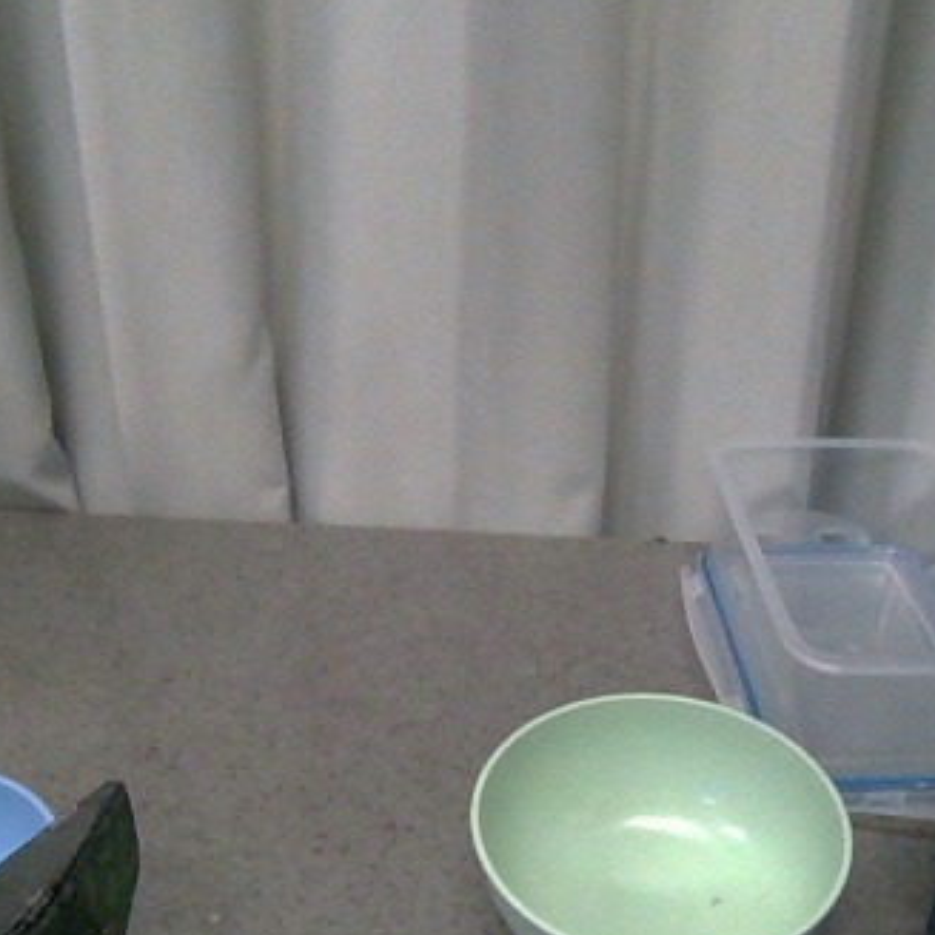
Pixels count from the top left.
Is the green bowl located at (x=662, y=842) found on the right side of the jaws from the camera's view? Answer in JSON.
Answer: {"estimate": true}
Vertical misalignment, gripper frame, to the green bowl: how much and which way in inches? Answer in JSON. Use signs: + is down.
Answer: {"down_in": 10.0}
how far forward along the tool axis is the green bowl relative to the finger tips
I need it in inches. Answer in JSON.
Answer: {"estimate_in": 10.1}
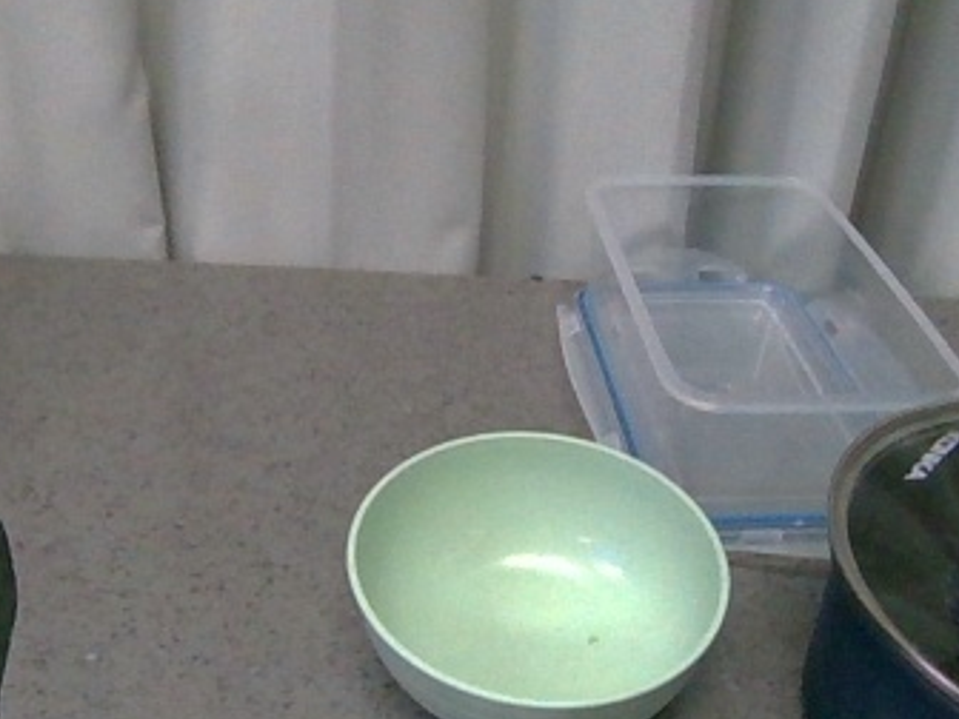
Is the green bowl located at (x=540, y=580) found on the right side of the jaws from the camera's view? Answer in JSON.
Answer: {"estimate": true}
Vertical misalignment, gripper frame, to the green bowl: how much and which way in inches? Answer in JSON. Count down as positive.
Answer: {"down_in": 10.0}
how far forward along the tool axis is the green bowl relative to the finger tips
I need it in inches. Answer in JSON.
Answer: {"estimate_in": 10.1}
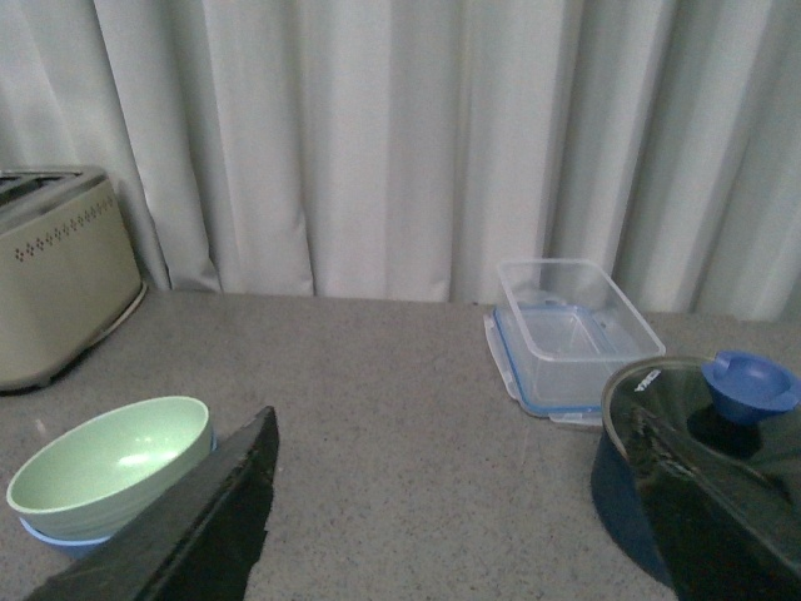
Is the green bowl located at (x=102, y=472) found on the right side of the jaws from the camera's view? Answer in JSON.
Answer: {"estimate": false}
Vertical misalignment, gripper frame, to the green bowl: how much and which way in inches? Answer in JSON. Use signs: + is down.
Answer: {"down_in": 9.6}
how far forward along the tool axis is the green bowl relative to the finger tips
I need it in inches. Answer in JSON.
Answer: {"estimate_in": 7.9}
